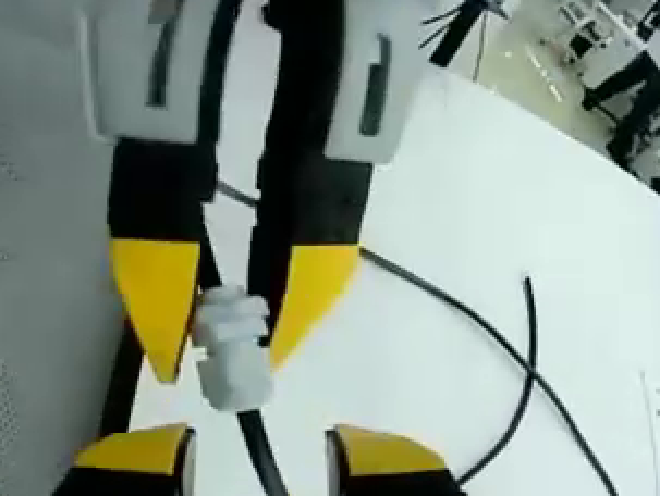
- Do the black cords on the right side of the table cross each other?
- Yes, two stretches of black cord cross on the right side.
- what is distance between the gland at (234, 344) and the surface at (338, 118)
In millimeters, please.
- 60 mm
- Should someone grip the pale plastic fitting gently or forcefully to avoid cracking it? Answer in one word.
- Gently
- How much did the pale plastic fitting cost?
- Can't tell from the photo.
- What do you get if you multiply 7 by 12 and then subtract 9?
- Multiplying 7 by 12 and subtracting 9 gives 75.
